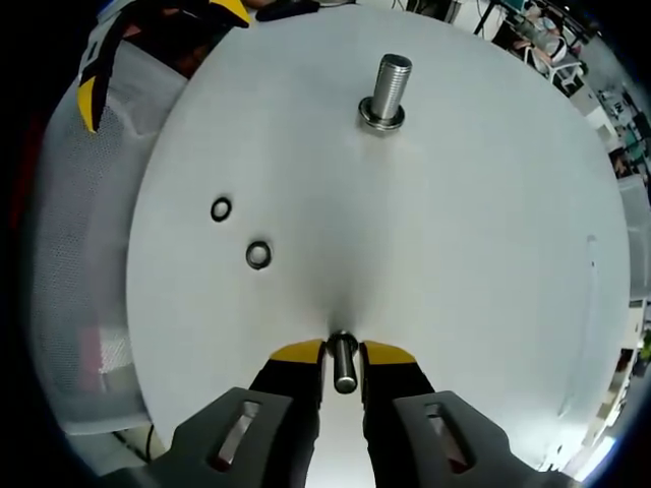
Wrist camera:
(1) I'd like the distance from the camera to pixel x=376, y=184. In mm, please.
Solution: approximately 142mm
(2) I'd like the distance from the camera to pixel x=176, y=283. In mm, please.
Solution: approximately 133mm
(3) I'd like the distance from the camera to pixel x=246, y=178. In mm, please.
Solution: approximately 144mm
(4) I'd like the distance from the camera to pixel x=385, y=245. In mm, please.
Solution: approximately 136mm
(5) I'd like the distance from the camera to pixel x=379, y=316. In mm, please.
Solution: approximately 130mm
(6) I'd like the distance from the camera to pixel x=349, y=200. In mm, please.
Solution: approximately 140mm
